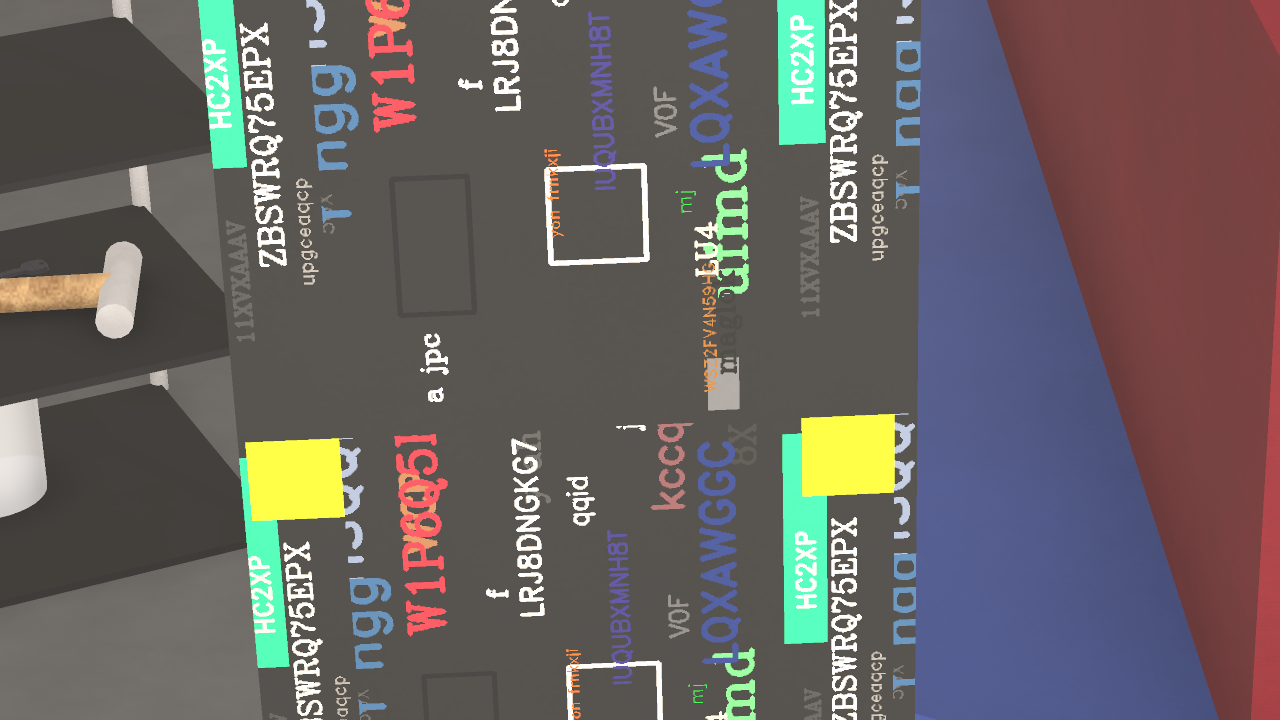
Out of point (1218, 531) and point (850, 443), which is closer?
point (850, 443)

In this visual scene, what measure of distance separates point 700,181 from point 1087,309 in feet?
0.86

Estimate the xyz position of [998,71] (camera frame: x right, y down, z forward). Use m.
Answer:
(0.086, -0.069, 0.806)

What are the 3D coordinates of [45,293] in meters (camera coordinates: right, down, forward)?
(-0.423, -0.047, 2.397)

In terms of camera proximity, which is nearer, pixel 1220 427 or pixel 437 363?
pixel 437 363

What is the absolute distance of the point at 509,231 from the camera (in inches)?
17.07

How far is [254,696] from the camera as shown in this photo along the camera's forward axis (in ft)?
7.33

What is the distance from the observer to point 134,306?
7.807 ft

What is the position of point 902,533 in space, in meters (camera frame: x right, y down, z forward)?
(0.036, 0.023, 0.455)

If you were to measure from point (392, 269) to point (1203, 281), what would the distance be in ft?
0.54

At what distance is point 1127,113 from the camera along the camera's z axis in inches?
24.36

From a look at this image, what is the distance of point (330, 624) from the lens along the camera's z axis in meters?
0.46

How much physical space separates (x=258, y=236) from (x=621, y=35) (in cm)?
5.4

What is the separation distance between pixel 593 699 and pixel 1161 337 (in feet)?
0.54

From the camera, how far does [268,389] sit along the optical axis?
442 mm

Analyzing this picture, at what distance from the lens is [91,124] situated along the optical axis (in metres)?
2.32

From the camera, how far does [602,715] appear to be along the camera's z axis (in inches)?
18.34

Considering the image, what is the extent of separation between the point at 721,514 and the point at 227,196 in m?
0.08

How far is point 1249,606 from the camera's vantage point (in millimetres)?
511

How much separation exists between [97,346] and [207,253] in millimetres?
544

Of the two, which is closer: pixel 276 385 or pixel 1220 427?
pixel 276 385
